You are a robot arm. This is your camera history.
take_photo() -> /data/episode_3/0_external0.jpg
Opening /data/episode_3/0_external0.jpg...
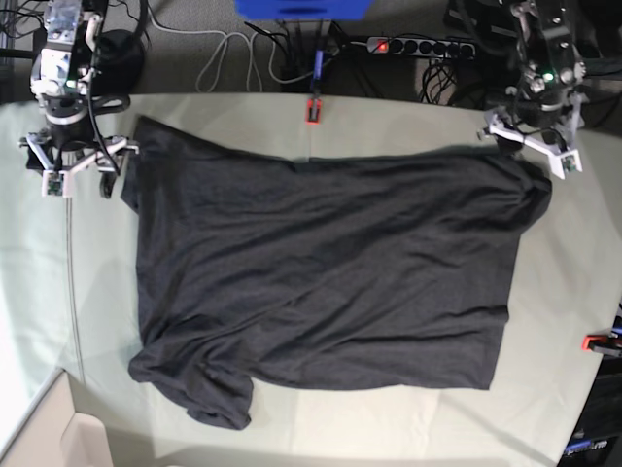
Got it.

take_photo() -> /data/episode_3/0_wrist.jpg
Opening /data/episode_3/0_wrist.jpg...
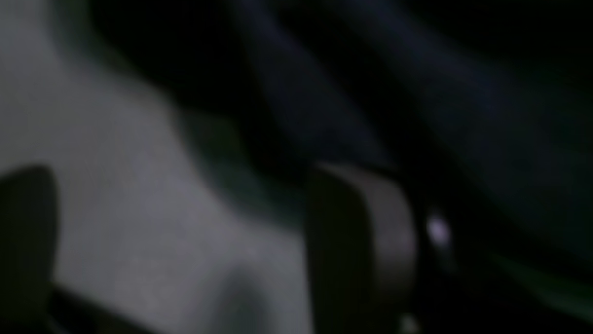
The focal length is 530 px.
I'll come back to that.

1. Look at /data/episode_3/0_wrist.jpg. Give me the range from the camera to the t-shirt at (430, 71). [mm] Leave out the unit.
156
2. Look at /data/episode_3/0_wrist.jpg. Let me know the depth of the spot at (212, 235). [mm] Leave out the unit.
148
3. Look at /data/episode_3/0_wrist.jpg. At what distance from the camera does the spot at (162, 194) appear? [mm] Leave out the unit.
148
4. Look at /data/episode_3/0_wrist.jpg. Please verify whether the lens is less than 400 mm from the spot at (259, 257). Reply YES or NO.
YES
